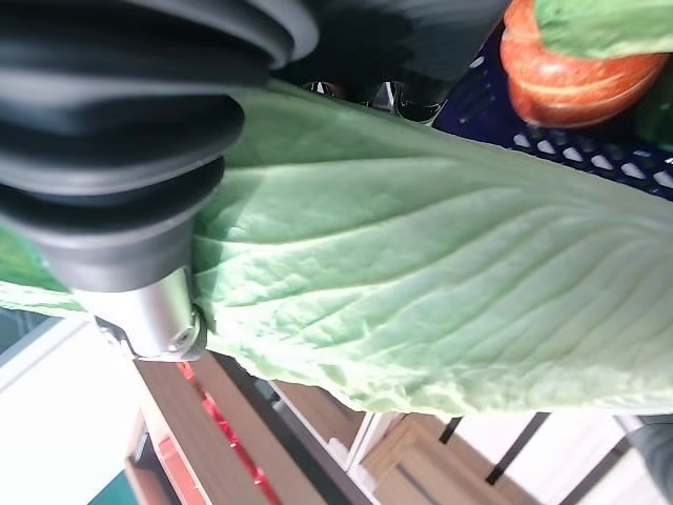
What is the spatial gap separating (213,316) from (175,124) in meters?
0.062

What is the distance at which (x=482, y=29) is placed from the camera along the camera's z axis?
6.8 cm

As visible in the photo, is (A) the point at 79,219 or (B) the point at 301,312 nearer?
(A) the point at 79,219

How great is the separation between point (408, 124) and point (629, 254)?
0.224ft

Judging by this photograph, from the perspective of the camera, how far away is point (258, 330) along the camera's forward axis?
0.098 metres

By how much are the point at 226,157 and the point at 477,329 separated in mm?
79

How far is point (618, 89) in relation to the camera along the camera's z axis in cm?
27.3

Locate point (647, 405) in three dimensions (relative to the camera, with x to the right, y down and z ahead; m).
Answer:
(0.095, 0.040, 0.096)

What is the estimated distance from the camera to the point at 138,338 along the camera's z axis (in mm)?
90

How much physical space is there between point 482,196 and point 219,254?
0.228ft

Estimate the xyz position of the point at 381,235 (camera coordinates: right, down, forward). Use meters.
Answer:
(0.015, -0.008, 0.085)

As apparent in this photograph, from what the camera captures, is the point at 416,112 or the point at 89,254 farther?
the point at 416,112

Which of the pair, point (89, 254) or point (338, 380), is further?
point (338, 380)

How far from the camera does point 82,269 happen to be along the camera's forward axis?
0.065 m

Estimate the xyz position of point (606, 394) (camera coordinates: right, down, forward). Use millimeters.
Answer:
(80, 35, 93)

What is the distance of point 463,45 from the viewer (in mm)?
73

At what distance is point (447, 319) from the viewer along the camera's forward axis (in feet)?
0.294

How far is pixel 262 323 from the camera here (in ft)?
0.318

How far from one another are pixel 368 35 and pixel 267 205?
4.3 cm

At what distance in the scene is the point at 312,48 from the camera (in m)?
0.070

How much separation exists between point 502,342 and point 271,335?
6.4 centimetres
